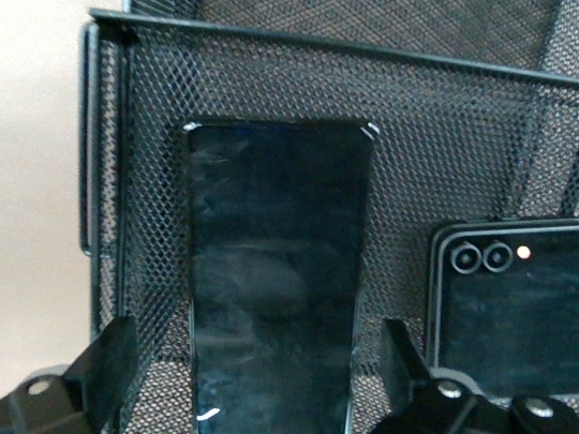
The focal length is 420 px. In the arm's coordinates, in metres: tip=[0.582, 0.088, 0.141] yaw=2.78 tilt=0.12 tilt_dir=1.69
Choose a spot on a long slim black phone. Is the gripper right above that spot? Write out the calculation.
Long slim black phone: at (278, 283)
Spot straight below the gripper: (262, 321)
Gap right in the image ≈ 0.007 m
Gap up in the image ≈ 0.016 m
Image right, in the arm's axes = (cos(yaw), sin(yaw)) = (cos(2.78), sin(2.78)) = (-0.935, 0.354)
Image up, in the arm's axes = (-sin(yaw), cos(yaw)) = (-0.354, -0.935)
Move = gap right · image right + gap up · image up = 0.007 · (-0.935, 0.354) + 0.016 · (-0.354, -0.935) = (-0.012, -0.012) m
New position = tip + move = (0.582, 0.088) + (-0.012, -0.012) = (0.570, 0.076) m
Length of the move = √((-0.012)² + (-0.012)²) = 0.017 m
Lined up (within 0.02 m)? 0.017 < 0.02, so yes
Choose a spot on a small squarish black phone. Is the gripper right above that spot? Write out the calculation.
Small squarish black phone: at (519, 311)
Spot straight below the gripper: (262, 321)
Gap right in the image ≈ 0.110 m
Gap up in the image ≈ -0.001 m
Image right, in the arm's axes = (cos(yaw), sin(yaw)) = (cos(2.78), sin(2.78)) = (-0.935, 0.354)
Image up, in the arm's axes = (-sin(yaw), cos(yaw)) = (-0.354, -0.935)
Move = gap right · image right + gap up · image up = 0.110 · (-0.935, 0.354) + (-0.001) · (-0.354, -0.935) = (-0.102, 0.040) m
New position = tip + move = (0.582, 0.088) + (-0.102, 0.040) = (0.480, 0.128) m
Length of the move = √((-0.102)² + 0.040²) = 0.110 m
Lined up (within 0.02 m)? 0.110 ≥ 0.02, so no
